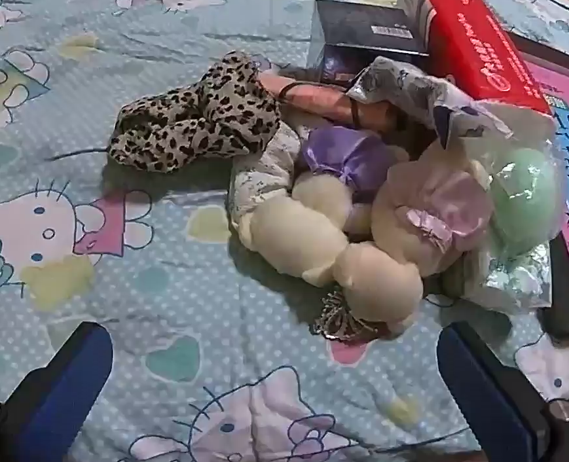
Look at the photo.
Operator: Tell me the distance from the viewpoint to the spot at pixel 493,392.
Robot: Depth: 3.1 inches.
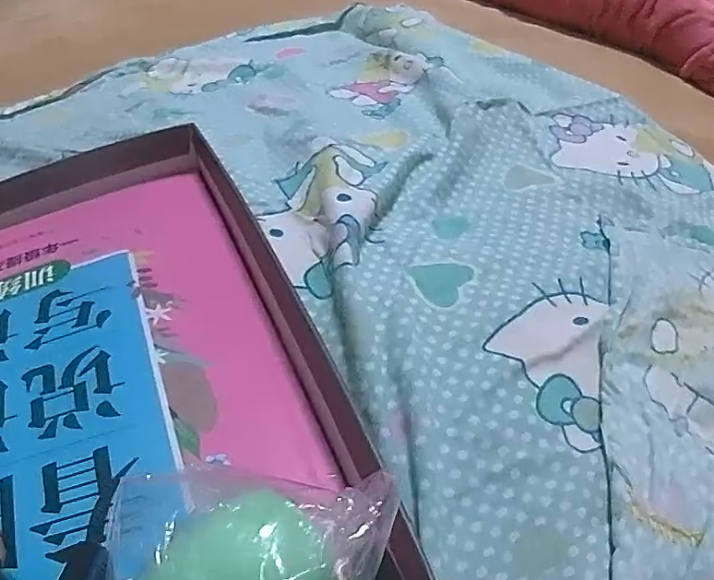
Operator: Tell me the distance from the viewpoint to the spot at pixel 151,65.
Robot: Depth: 19.0 inches.
